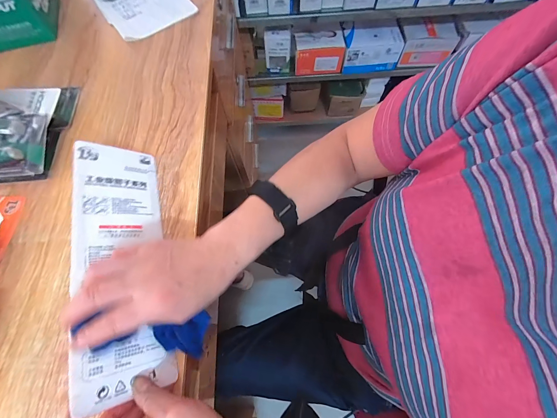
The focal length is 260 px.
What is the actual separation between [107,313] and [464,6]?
3.775 ft

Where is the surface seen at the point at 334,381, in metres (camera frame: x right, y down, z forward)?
(0.095, 0.293, 0.445)

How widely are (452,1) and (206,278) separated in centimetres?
104.4

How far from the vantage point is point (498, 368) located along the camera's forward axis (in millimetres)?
173

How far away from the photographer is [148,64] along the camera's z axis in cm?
41.5

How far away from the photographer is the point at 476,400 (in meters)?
0.18

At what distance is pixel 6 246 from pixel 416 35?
1283mm

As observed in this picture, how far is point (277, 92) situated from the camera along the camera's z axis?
1.10 meters

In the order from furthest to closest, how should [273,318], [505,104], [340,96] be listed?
[340,96], [273,318], [505,104]

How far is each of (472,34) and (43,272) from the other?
50.54 inches

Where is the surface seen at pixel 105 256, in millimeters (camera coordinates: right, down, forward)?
(-168, 46, 254)

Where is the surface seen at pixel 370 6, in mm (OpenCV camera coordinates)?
(274, -604, 781)

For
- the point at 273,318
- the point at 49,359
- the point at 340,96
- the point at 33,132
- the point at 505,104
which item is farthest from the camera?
the point at 340,96

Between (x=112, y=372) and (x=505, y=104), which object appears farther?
(x=112, y=372)

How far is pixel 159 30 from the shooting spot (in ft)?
1.44

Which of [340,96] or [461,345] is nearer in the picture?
[461,345]

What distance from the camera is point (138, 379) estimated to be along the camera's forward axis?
22.7 cm

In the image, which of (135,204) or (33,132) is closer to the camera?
(135,204)

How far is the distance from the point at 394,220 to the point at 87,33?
1.866 ft

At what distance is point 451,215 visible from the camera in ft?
0.64

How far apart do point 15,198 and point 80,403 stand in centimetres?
27.8

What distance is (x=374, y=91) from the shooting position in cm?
113.7

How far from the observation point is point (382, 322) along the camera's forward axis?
266mm
